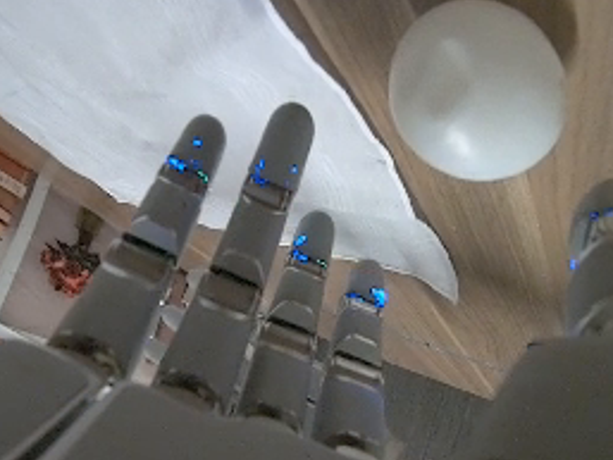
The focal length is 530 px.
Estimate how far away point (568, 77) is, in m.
0.165
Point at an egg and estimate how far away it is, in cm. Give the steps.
Location: (475, 89)
Edges: (389, 89), (564, 89)
Apparent size = 564 - 389 = 175 px
Actual size ≈ 4.4 cm
Depth = focal length · actual size / apparent size = 530 · 4.4 / 175 = 13.3 cm
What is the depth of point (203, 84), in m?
0.268
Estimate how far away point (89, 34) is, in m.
0.273
